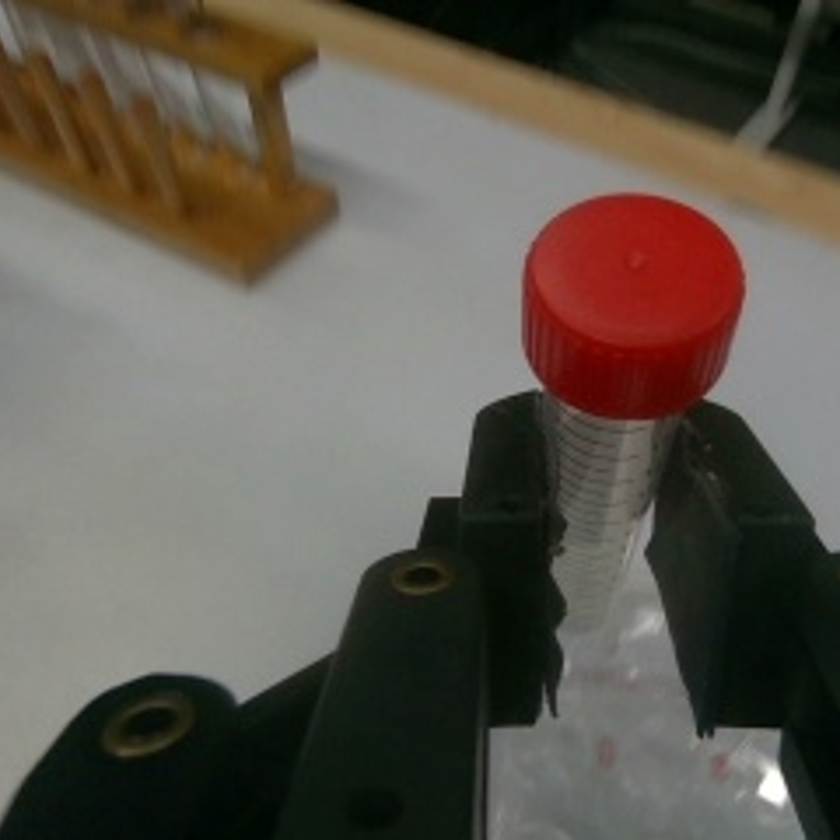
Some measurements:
The camera sees the red cap at column 635, row 274 at a depth of 58 millimetres.
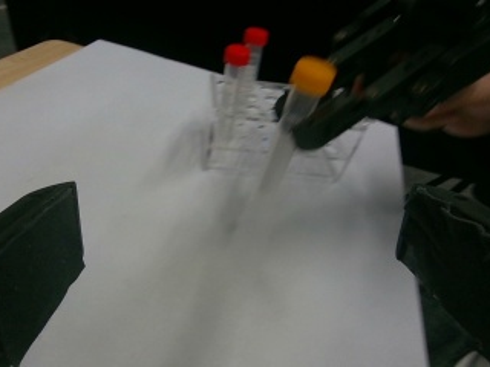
The camera sees the orange cap at column 314, row 72 at a depth of 173 millimetres.
